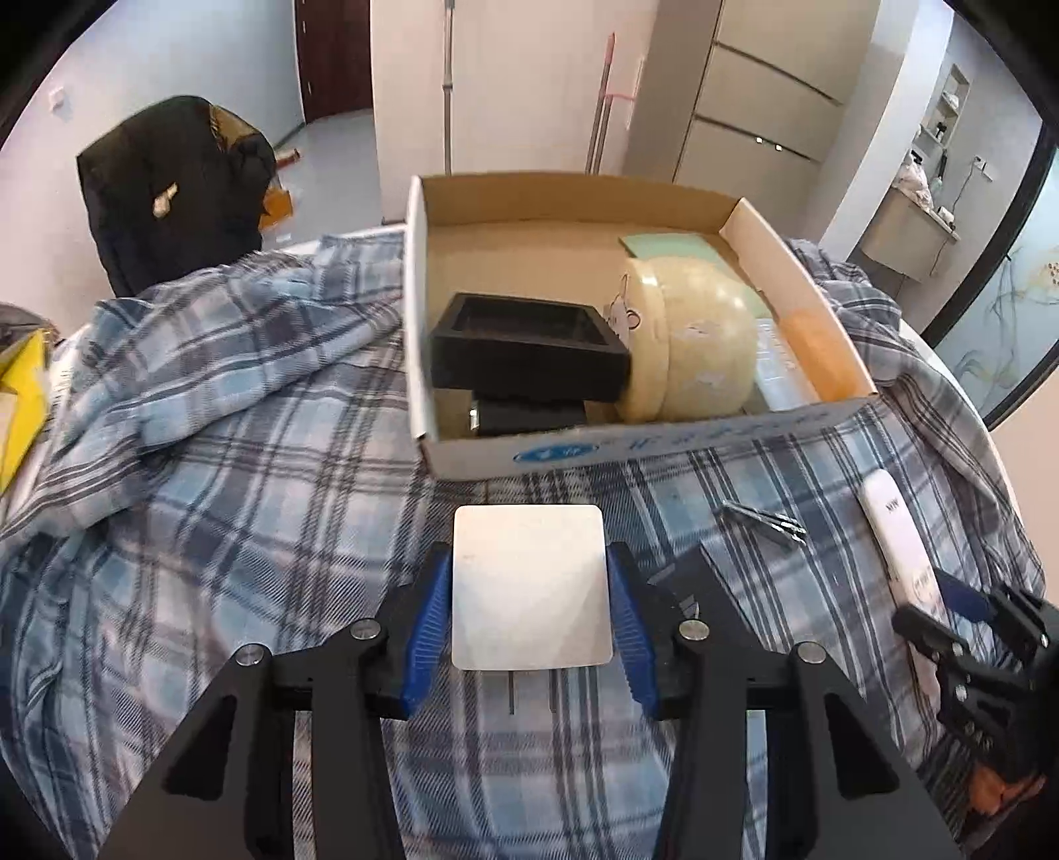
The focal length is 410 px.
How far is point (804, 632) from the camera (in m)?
0.137
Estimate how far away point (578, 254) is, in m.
0.232
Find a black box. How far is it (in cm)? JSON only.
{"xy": [490, 344], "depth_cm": 13.0}
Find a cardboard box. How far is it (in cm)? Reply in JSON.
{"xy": [498, 234], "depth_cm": 23.2}
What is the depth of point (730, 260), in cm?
25.4
